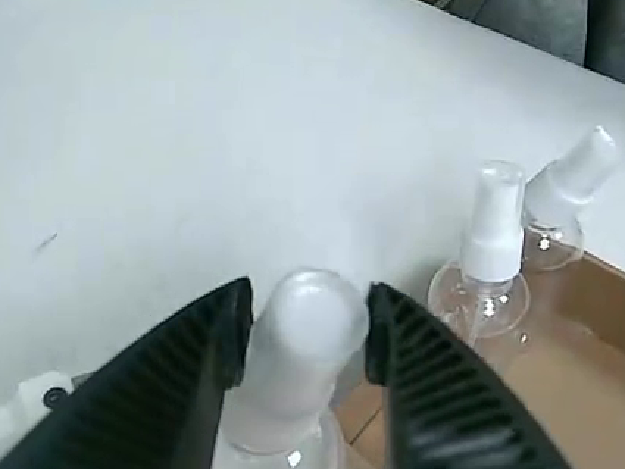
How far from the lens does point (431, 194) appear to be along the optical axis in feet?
1.337

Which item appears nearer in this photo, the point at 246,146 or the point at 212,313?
the point at 212,313

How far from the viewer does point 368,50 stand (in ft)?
1.581

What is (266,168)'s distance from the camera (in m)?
0.427

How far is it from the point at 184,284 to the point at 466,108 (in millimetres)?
220

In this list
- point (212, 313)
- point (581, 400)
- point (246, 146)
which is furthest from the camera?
point (246, 146)

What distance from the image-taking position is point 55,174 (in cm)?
43.5

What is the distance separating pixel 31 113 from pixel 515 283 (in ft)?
1.188

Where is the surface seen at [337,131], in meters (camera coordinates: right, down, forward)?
(0.017, -0.069, 0.441)

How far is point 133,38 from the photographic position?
0.510 metres

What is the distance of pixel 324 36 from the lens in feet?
1.625

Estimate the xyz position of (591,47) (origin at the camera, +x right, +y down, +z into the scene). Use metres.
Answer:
(0.200, -0.134, 0.472)

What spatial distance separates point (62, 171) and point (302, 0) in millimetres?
229

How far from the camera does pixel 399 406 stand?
0.322 ft

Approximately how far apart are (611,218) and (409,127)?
0.442ft

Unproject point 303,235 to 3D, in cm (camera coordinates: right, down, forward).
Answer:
(-0.5, 0.1, 39.6)

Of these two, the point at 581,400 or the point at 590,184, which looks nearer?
the point at 590,184

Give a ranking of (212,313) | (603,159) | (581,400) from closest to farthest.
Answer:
(212,313) → (603,159) → (581,400)

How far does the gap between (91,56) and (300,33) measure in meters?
0.161

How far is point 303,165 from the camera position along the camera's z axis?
0.426 meters

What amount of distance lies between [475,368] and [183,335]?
49 millimetres

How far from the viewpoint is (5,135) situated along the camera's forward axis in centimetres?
45.8

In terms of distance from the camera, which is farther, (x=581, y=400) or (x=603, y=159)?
(x=581, y=400)
